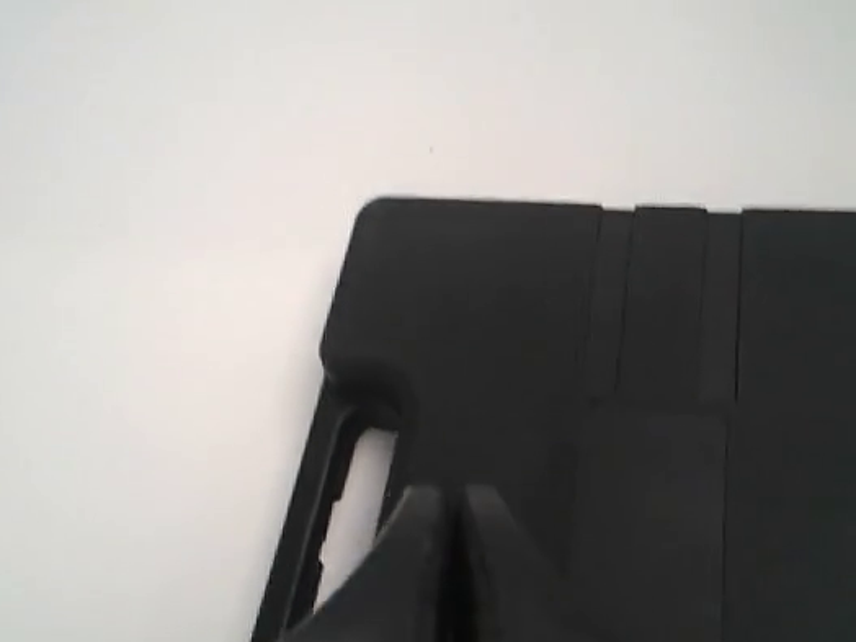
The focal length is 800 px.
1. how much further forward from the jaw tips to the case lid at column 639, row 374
0.157 m forward.
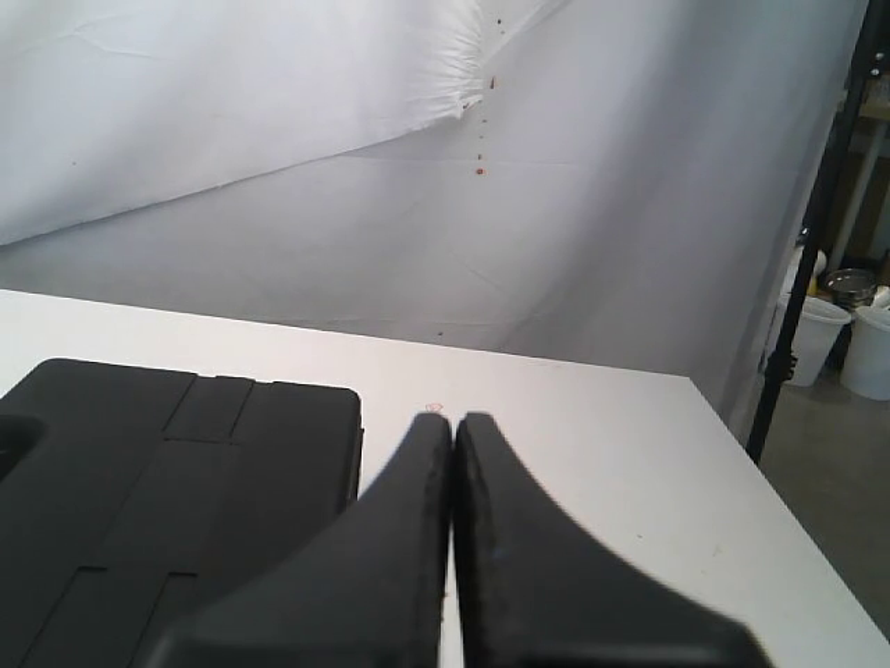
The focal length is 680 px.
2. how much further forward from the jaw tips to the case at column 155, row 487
0.210 m forward.
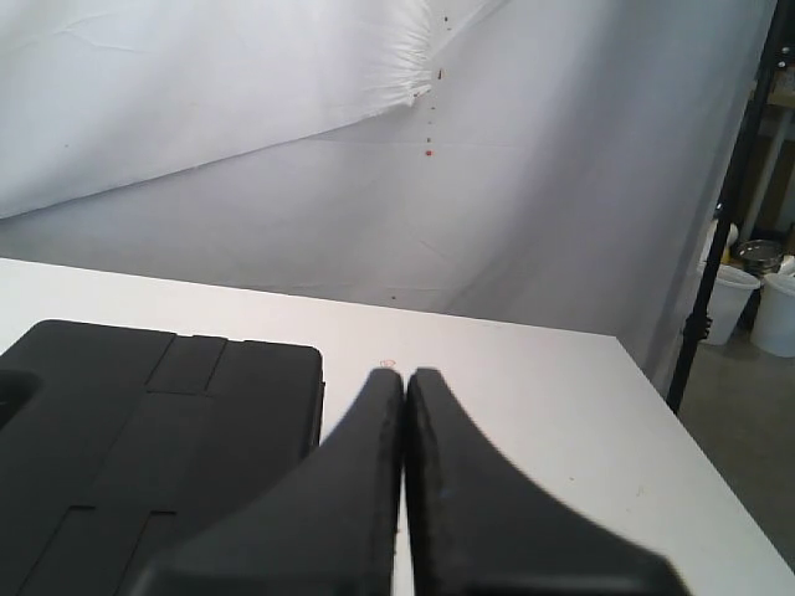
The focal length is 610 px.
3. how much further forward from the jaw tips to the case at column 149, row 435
0.211 m forward.
